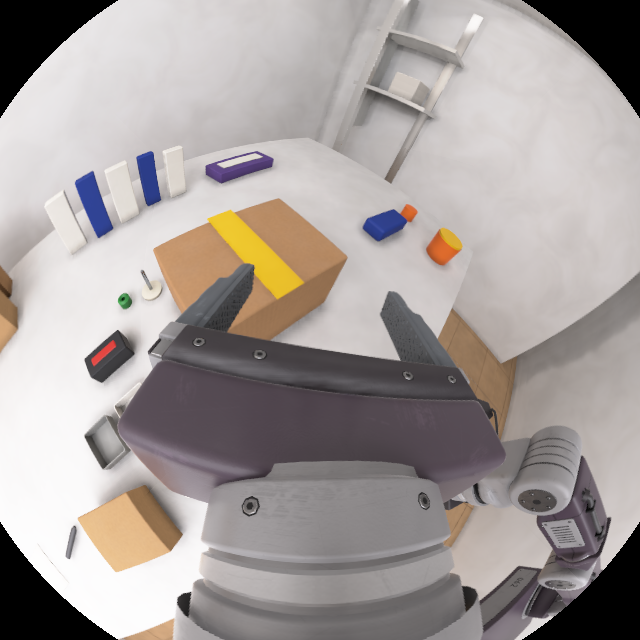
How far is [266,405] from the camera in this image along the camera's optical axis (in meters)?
0.052

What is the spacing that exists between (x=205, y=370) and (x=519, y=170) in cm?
187.3

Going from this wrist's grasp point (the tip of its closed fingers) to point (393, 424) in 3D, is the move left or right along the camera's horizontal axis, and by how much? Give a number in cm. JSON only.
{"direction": "right", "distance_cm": 1.9}

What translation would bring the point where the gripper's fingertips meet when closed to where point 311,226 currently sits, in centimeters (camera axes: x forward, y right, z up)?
(28.8, -1.9, 18.1)

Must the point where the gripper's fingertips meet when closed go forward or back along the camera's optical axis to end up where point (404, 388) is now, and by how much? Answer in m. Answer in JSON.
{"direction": "back", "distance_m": 0.116}

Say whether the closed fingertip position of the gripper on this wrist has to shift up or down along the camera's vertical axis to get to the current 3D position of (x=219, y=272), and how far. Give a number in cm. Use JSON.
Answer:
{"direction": "up", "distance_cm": 5.6}

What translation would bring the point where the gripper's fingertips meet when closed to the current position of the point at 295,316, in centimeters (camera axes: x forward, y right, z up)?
(32.7, -5.6, -1.6)

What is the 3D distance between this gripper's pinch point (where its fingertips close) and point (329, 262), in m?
0.263

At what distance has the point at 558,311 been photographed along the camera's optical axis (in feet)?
3.668

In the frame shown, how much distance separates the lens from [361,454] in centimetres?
4.5

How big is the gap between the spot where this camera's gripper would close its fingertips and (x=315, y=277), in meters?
0.234

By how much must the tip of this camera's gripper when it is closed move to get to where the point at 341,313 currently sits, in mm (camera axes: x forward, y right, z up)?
(421, 57, -7)

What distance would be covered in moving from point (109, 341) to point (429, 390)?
0.571 metres

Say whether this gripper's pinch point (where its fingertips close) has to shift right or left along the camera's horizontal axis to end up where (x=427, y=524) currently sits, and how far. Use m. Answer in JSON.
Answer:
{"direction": "right", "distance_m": 0.019}

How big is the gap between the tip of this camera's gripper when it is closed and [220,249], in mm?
287

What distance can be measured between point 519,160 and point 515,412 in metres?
2.063

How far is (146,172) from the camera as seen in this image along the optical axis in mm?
499

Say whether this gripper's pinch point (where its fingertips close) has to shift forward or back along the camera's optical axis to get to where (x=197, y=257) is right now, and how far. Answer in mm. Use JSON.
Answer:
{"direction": "forward", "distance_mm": 173}

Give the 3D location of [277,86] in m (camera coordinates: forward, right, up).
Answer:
(0.965, -0.295, 1.621)

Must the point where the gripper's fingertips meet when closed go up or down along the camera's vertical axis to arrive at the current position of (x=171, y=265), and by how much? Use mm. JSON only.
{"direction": "up", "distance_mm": 72}
